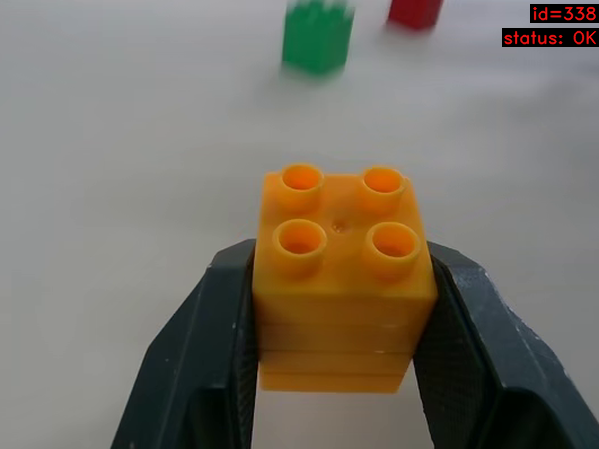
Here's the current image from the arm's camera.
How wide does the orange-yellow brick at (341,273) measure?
1.2 in

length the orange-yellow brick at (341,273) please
1.8 in

